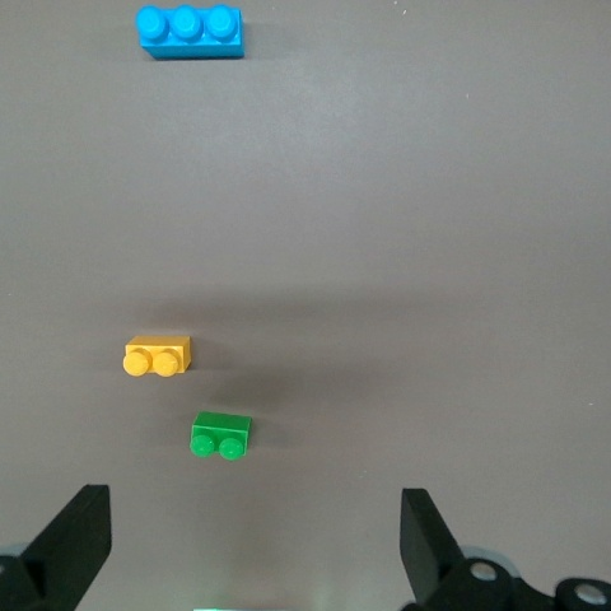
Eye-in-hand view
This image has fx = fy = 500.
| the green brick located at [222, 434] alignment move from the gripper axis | left 64 millimetres / down 107 millimetres |
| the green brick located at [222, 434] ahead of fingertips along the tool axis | 372 millimetres |
